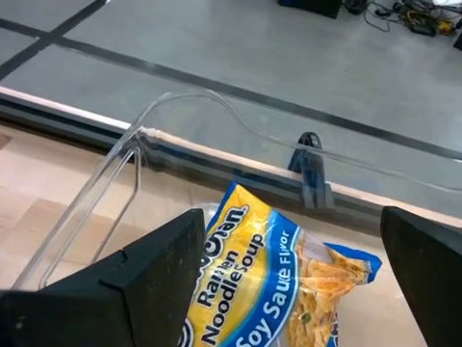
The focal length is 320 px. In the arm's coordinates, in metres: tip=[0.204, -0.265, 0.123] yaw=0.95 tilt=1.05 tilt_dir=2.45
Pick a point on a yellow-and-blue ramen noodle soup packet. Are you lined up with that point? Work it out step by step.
Yellow-and-blue ramen noodle soup packet: pixel (252, 280)
Spot straight below the gripper: (272, 297)
Offset right in the picture ~ -0.011 m
Offset up in the picture ~ 0.010 m
Picture right, in the arm's axes = (cos(yaw), sin(yaw)) = (cos(0.95), sin(0.95)) = (0.582, 0.813)
Picture up, in the arm's axes = (-sin(yaw), cos(yaw)) = (-0.813, 0.582)
Move = offset right * picture right + offset up * picture up = -0.011 * (0.582, 0.813) + 0.010 * (-0.813, 0.582) = (-0.015, -0.003) m
Target = tip + move = (0.204, -0.265) + (-0.015, -0.003) = (0.189, -0.268) m
Distance to move = sqrt((-0.015)**2 + (-0.003)**2) = 0.015 m
Lined up (within 0.02 m)? 0.015 < 0.02, so yes
